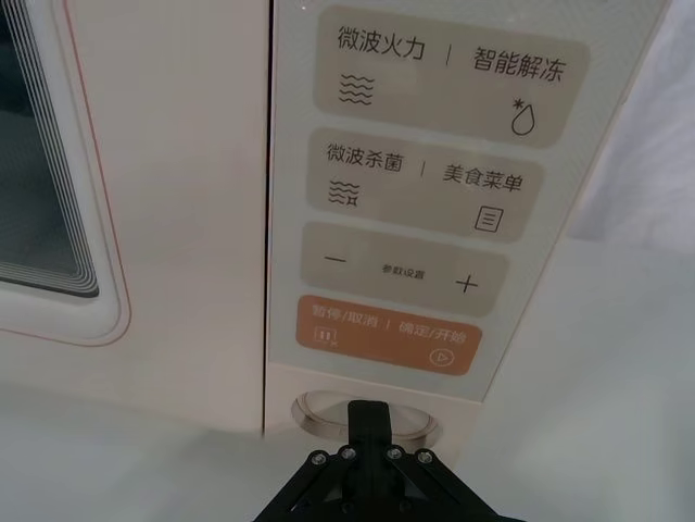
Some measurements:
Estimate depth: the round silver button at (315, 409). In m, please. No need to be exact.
About 0.17 metres.
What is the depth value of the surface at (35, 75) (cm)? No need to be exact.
About 11 centimetres.
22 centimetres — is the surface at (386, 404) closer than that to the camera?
Yes.
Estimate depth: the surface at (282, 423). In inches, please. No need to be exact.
About 7 inches.
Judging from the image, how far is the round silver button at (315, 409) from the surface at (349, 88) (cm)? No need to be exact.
About 12 centimetres.
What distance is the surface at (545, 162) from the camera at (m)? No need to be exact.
About 0.10 metres.
